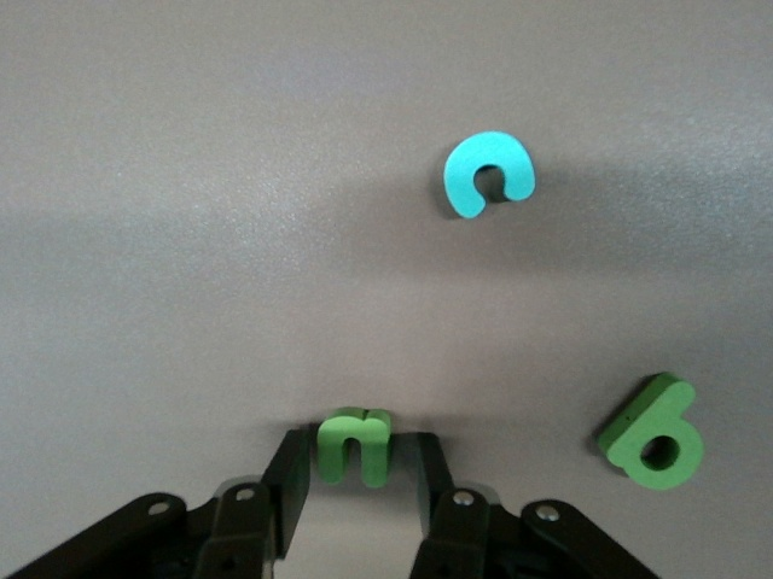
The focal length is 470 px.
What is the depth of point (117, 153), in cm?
14.9
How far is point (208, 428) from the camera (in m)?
0.16
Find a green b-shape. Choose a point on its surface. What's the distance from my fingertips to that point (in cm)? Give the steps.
Where the fingertips would meet: at (360, 471), depth: about 16.4 cm
Green b-shape: at (650, 419), depth: about 13.8 cm
Ahead = object depth - fingertip depth = 13.8 - 16.4 = -2.6 cm
Right of the fingertips: about 8.7 cm
Down from the fingertips: about -2.5 cm
Total distance = sqrt(ahead^2 + right^2 + down^2) = sqrt((-2.6)^2 + 8.7^2 + (-2.5)^2) = 9.4 cm
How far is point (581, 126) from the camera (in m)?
0.13
